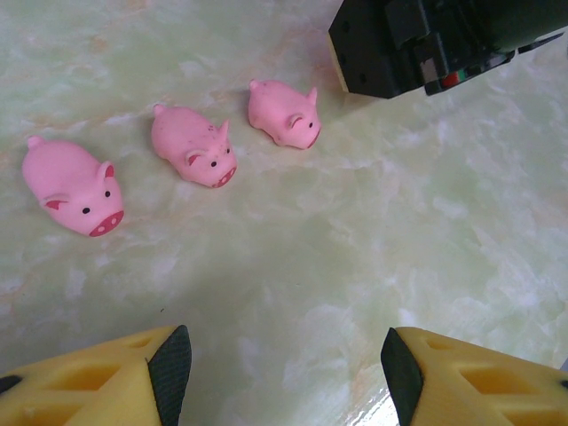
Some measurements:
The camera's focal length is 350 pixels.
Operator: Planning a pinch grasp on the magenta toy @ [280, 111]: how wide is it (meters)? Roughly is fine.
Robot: 0.04 meters
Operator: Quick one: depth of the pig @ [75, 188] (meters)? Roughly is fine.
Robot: 0.15 meters
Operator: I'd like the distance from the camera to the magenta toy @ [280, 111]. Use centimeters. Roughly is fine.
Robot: 20 centimeters
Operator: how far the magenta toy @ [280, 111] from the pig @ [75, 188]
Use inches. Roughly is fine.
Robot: 4 inches
